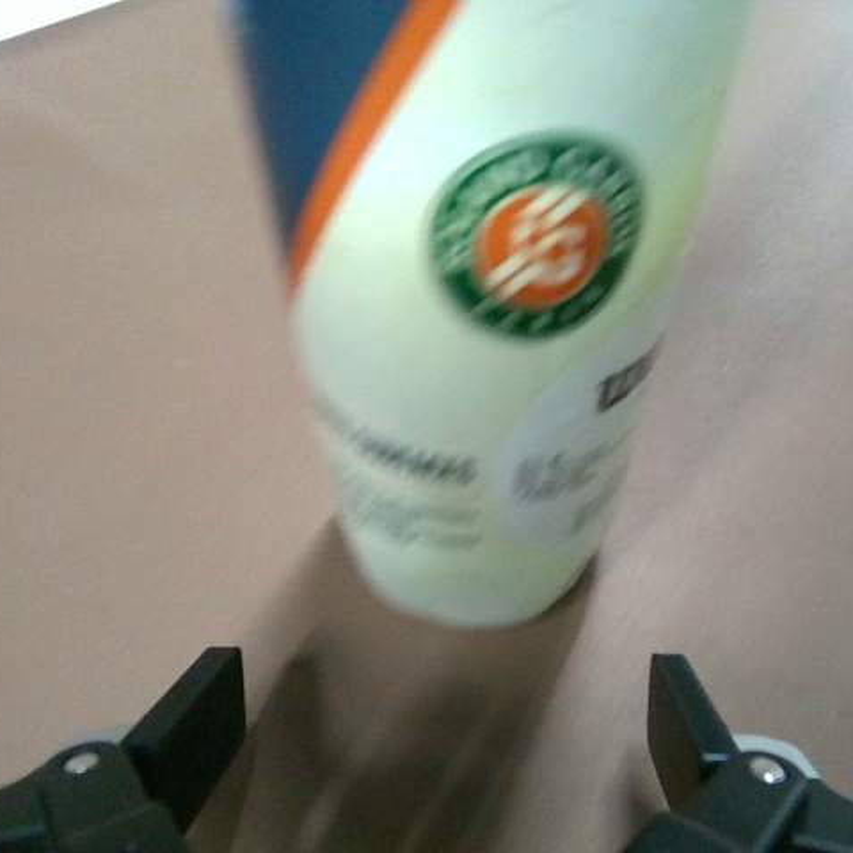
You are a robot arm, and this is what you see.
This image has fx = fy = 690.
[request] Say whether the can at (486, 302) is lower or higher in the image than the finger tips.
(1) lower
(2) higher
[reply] 2
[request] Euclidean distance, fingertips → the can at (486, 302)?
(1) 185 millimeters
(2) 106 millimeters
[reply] 2
